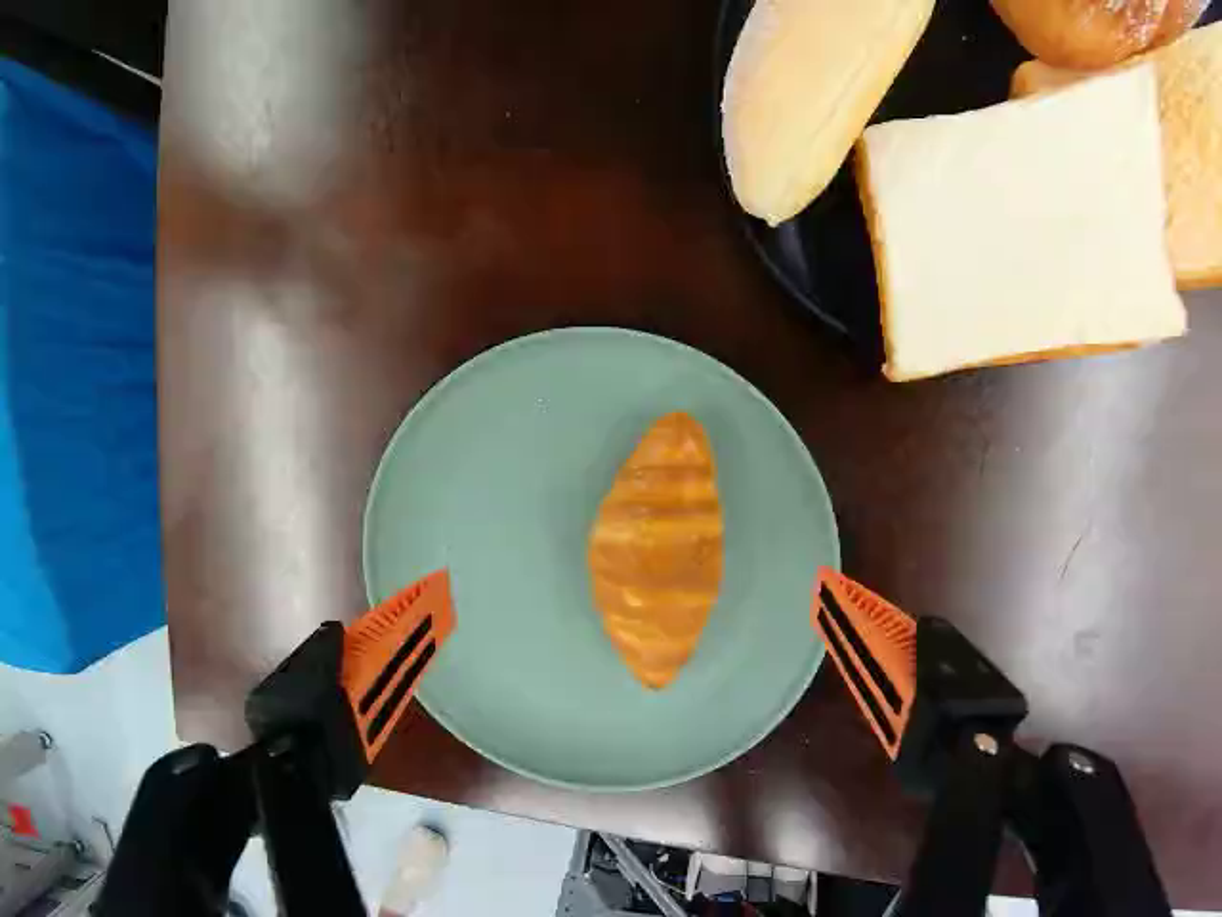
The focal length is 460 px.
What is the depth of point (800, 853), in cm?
27.9
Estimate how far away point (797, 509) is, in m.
0.236
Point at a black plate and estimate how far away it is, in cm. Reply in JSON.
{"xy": [816, 247], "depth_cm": 22.1}
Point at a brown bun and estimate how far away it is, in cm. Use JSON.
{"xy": [1098, 25], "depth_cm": 15.6}
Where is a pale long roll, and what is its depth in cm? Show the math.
Location: (812, 94)
Opposite edges: (735, 43), (866, 121)
Apparent size = sqrt((866 - 735)**2 + (121 - 43)**2) = 152 px
Real size ~ 6.0 cm
Distance = focal length * real size / apparent size = 460 * 6.0 / 152 = 18.2 cm
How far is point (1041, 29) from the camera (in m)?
0.174
